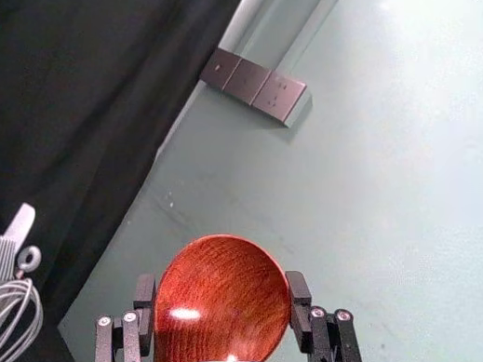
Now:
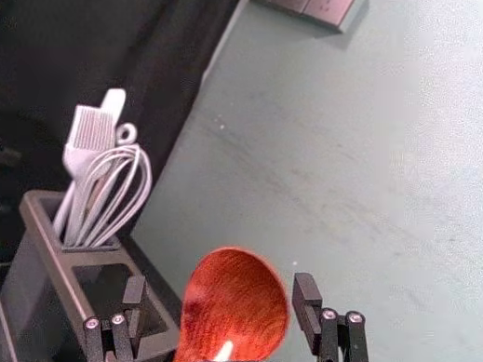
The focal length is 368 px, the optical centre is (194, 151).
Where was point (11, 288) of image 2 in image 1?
out of view
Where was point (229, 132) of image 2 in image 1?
[177, 211]
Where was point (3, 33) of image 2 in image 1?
out of view
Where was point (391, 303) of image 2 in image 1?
out of view
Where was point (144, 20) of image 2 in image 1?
[102, 96]
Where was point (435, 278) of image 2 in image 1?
out of view
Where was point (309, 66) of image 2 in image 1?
[256, 155]
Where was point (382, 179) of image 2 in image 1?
[318, 276]
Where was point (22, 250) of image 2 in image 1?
out of view
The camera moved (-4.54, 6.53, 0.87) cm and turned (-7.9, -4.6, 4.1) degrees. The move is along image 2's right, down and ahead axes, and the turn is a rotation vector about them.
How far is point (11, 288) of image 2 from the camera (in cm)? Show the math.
Match in image 1: out of view, so can't triangulate
Depth by eye ≈ 29.3 cm
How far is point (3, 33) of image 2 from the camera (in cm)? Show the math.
Match in image 1: out of view, so can't triangulate
Depth by eye ≈ 72.1 cm
